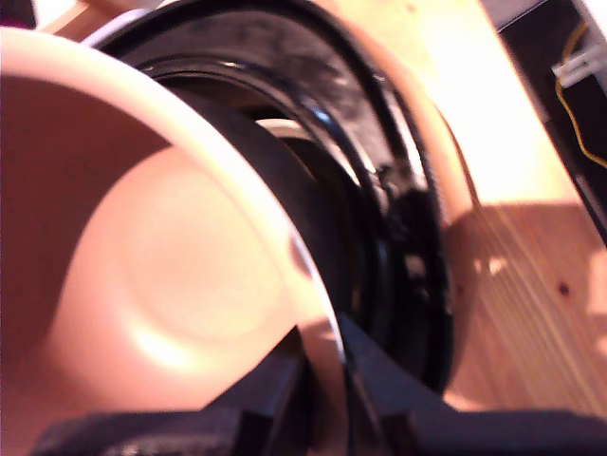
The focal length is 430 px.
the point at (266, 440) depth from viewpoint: 72 mm
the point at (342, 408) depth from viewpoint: 101 mm
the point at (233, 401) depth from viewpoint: 83 mm
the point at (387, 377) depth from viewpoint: 90 mm
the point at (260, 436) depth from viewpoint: 69 mm
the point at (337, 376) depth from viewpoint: 100 mm
